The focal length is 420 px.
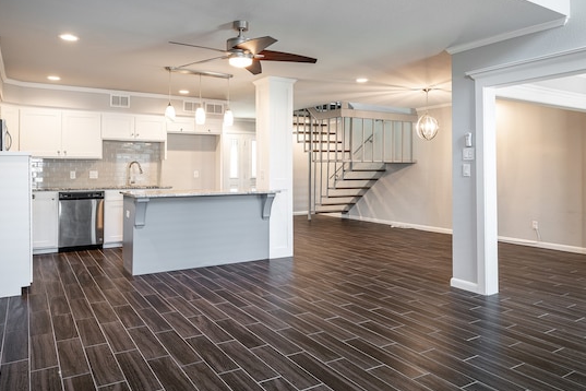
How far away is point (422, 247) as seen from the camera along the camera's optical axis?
6.90 m

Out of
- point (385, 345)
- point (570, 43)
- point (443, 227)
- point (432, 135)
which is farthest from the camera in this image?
point (443, 227)

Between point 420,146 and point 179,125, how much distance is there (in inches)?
199

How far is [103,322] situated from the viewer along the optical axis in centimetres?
332

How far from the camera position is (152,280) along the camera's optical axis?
466 cm

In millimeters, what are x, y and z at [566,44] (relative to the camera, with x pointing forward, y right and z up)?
(3582, 2276, 1258)

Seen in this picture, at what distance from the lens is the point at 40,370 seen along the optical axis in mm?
2490

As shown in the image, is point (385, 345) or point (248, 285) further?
point (248, 285)

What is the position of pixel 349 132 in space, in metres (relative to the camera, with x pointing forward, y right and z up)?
(9.60, 1.28, 1.42)

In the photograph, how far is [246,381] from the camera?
2410mm

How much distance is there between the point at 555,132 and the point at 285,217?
4356mm

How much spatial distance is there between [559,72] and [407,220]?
237 inches

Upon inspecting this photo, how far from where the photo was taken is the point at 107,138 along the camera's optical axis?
6677mm

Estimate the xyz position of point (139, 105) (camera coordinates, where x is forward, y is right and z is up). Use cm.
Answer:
(690, -254, 149)

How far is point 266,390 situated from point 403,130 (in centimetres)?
780

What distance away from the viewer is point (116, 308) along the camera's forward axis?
366cm

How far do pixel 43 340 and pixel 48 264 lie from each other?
276cm

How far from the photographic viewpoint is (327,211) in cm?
1035

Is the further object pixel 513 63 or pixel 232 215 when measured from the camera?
pixel 232 215

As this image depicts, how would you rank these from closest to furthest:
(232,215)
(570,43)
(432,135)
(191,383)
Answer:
(191,383) → (570,43) → (232,215) → (432,135)

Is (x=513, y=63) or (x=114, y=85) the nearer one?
(x=513, y=63)

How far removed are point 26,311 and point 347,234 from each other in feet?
19.0

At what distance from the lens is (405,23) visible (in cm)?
370
